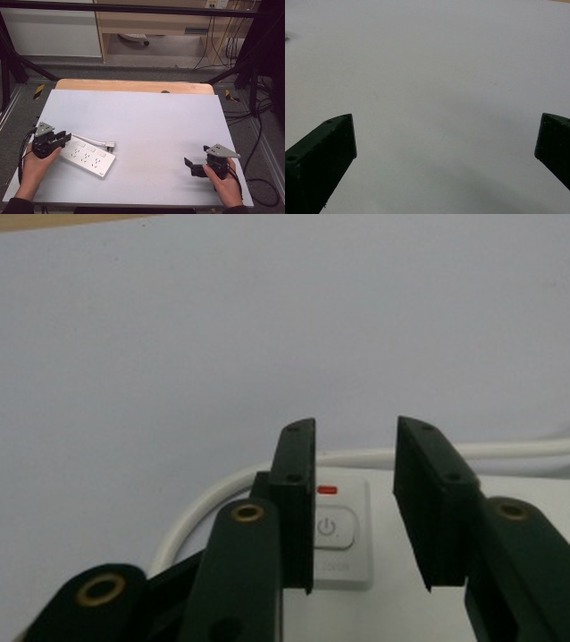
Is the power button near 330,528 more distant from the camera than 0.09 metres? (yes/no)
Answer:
yes
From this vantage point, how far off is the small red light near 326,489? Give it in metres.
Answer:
about 0.132 metres
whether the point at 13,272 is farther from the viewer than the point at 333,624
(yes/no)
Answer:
yes
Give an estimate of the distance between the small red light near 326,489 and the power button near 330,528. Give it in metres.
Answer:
about 0.014 metres
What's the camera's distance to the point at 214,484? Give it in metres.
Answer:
about 0.160 metres
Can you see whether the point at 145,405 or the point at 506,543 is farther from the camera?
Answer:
the point at 145,405
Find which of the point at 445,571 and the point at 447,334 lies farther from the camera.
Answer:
the point at 447,334
